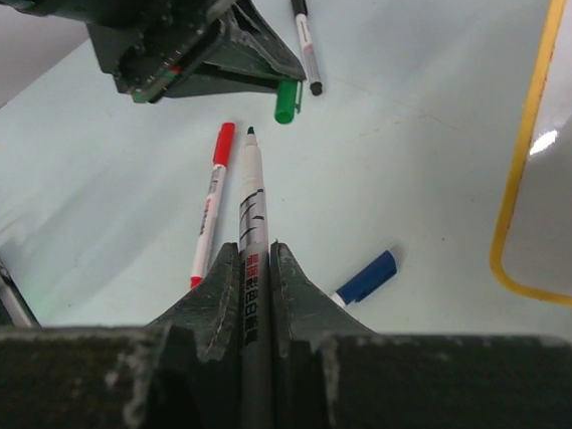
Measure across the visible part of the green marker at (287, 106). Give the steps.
True span ≈ 2.5 cm
Opposite edges: (286, 123), (291, 80)
Span in the image = sqrt((291 - 286)^2 + (123 - 80)^2) = 43 px
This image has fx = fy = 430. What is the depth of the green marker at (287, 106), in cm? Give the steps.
Distance from the camera = focal length * true span / span in the image = 430 * 2.5 / 43 = 25.0 cm
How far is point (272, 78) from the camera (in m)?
0.233
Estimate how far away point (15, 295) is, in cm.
33.2
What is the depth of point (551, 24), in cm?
18.9
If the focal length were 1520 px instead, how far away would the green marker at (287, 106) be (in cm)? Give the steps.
Distance from the camera = focal length * true span / span in the image = 1520 * 2.5 / 43 = 88.4 cm
